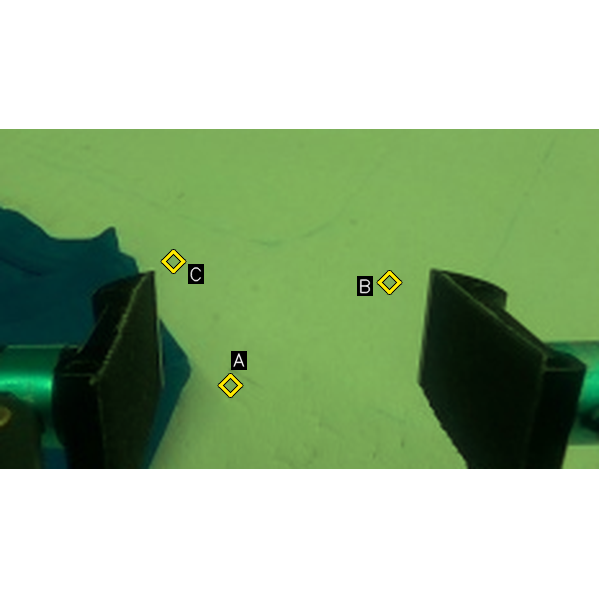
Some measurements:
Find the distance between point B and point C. 9.4 cm
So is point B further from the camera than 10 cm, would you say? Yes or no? yes
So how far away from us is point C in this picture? 24.7 cm
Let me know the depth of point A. 20.3 cm
